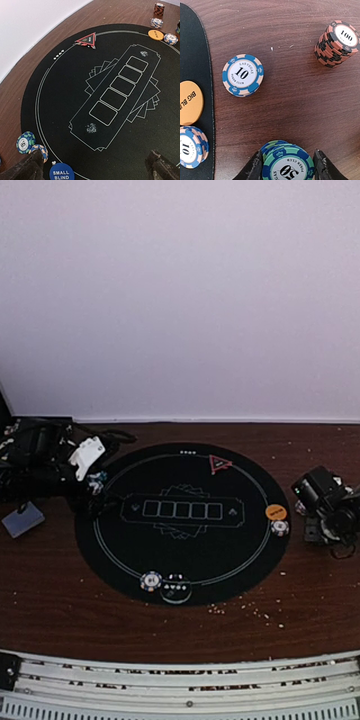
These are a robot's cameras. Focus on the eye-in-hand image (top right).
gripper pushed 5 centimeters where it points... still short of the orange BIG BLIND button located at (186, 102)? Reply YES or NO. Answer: NO.
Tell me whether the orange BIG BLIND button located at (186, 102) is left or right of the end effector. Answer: Left.
